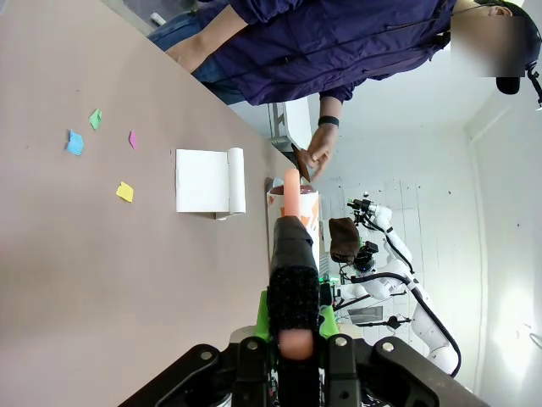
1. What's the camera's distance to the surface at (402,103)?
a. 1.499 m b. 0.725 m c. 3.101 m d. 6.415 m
c. 3.101 m
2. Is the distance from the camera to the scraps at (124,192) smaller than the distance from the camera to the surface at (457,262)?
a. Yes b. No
a. Yes
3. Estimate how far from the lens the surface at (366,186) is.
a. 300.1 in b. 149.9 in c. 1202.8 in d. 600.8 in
b. 149.9 in
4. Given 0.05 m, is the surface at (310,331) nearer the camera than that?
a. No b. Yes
a. No
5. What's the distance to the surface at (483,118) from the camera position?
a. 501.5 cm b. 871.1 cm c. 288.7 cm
c. 288.7 cm
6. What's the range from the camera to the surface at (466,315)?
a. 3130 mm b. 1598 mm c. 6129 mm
a. 3130 mm
